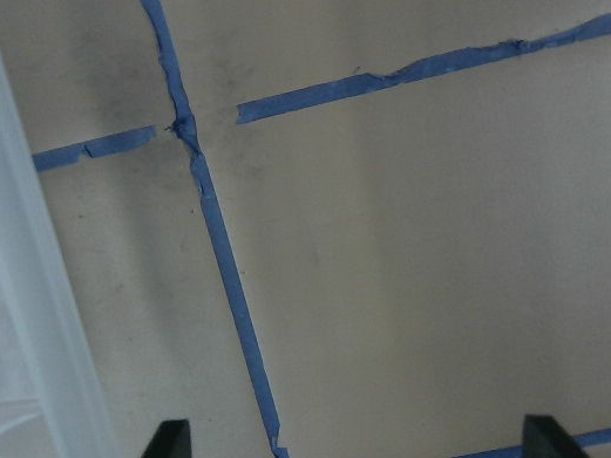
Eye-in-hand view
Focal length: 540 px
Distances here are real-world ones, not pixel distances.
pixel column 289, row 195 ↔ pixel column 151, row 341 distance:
5 inches
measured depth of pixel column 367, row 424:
13 inches
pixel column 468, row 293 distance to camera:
12 inches
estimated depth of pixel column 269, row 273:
12 inches
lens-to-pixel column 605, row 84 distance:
11 inches
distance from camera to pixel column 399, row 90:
11 inches
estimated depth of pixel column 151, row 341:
13 inches
